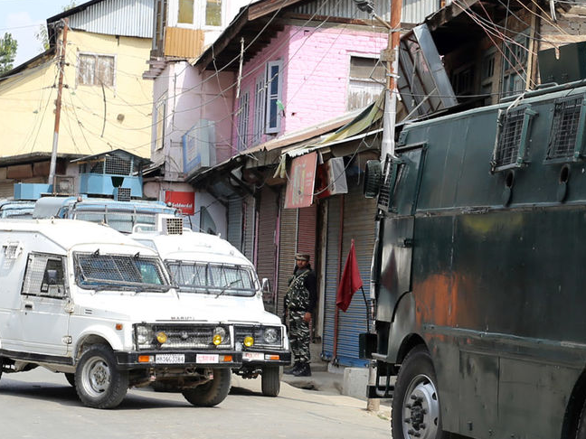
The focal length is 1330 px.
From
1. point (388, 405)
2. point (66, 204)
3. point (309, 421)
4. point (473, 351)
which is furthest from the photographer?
point (66, 204)

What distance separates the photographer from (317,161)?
25.0 m

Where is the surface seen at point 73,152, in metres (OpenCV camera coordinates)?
(-9.13, -2.78, 57.23)

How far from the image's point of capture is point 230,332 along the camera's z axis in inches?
654

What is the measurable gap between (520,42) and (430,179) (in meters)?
11.1

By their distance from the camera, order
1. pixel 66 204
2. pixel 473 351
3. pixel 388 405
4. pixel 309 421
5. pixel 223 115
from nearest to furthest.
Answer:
1. pixel 473 351
2. pixel 309 421
3. pixel 388 405
4. pixel 66 204
5. pixel 223 115

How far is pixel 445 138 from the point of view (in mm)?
11533

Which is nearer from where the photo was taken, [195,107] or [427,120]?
[427,120]

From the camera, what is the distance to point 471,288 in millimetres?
10521

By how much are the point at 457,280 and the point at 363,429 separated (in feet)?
17.3

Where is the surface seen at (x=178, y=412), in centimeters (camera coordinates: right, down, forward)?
(-141, 238, 1646)

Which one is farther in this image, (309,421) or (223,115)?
(223,115)

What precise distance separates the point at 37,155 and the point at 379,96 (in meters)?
25.7

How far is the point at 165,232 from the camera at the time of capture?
836 inches

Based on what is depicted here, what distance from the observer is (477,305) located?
1038 centimetres

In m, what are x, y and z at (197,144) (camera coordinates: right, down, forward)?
(-2.91, -2.31, 41.72)

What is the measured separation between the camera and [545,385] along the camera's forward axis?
9155 millimetres

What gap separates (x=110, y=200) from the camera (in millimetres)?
29365

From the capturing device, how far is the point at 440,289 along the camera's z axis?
1113 centimetres

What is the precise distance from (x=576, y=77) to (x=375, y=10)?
2579 cm

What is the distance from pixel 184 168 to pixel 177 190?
82 cm

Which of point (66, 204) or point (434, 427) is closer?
point (434, 427)

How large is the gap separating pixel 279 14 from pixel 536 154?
23.8 metres
